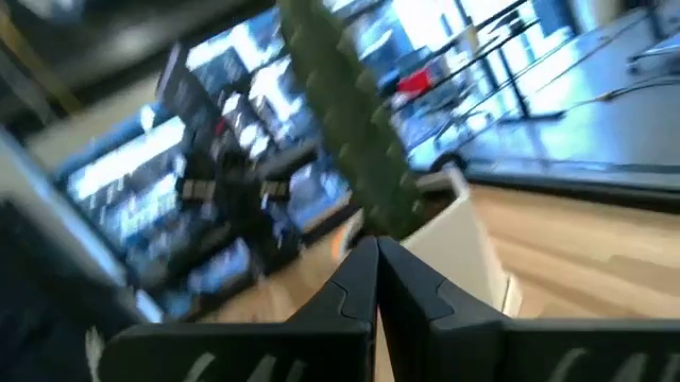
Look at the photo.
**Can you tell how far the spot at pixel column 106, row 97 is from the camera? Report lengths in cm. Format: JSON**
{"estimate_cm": 318.4}

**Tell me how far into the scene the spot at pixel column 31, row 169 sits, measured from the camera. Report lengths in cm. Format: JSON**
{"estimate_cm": 304.8}

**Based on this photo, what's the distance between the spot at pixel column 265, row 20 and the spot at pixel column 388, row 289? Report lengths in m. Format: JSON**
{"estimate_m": 3.824}

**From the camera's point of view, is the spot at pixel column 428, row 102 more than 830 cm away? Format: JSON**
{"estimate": false}

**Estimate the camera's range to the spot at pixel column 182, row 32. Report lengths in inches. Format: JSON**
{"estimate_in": 127.5}

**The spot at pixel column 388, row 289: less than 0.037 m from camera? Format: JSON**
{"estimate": false}

